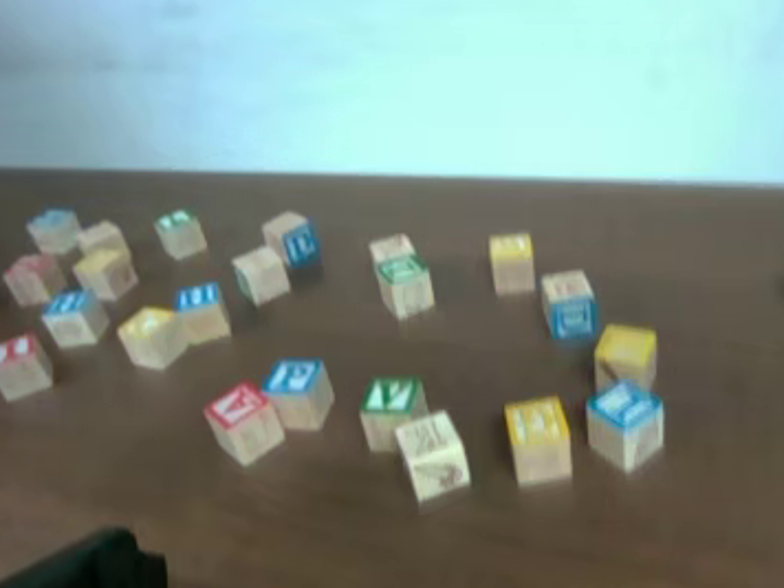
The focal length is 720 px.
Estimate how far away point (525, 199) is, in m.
0.672
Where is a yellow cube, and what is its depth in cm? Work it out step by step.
Pixel: (624, 360)
Edges: (595, 357), (655, 357)
Span in the image = 655 − 595 = 60 px
Physical span ≈ 3.4 cm
Depth = focal length × physical span / span in the image = 720 × 3.4 / 60 = 40.8 cm
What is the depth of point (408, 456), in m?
0.374
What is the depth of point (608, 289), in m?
0.535
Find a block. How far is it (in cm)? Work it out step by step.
Pixel: (624, 410)
Edges: (626, 382), (626, 470)
Span in the image = 470 − 382 = 88 px
Physical span ≈ 4.8 cm
Depth = focal length × physical span / span in the image = 720 × 4.8 / 88 = 39.3 cm
